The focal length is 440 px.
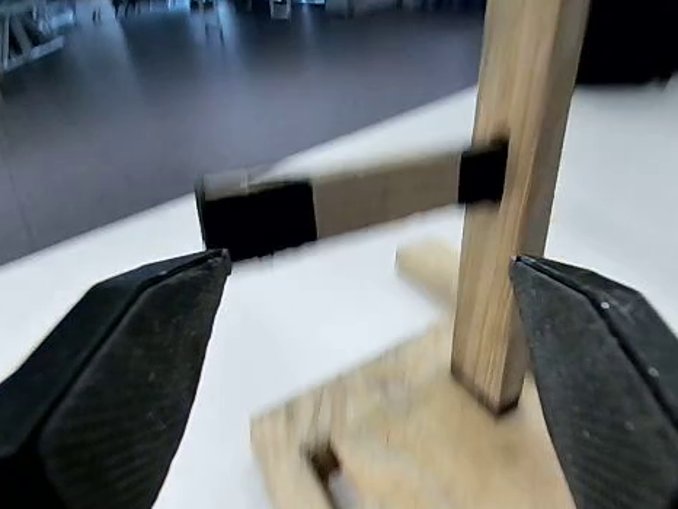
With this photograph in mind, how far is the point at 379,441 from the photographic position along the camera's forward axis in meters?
0.205

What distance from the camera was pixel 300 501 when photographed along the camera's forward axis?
189 millimetres

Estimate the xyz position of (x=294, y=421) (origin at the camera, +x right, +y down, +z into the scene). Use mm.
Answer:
(-21, 81, 219)

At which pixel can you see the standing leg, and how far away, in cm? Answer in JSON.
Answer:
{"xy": [525, 119], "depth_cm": 14.9}

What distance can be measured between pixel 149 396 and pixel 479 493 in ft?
0.527

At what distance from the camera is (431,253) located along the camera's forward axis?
12.95 inches

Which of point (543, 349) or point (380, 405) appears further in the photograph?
point (380, 405)

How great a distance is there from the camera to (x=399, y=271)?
0.348 metres

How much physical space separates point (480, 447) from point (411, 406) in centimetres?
3.7

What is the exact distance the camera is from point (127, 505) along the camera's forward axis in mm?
65

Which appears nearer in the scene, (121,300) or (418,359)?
(121,300)

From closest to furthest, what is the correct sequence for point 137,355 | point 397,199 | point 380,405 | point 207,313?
1. point 137,355
2. point 207,313
3. point 397,199
4. point 380,405

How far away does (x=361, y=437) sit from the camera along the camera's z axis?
0.684ft

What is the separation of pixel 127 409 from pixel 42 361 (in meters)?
0.012

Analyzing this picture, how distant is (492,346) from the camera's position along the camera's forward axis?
0.197 metres

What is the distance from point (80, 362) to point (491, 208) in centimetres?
15.2

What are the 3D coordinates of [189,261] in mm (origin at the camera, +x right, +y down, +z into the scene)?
(-28, 1, 87)

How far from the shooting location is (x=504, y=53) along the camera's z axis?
0.487 feet
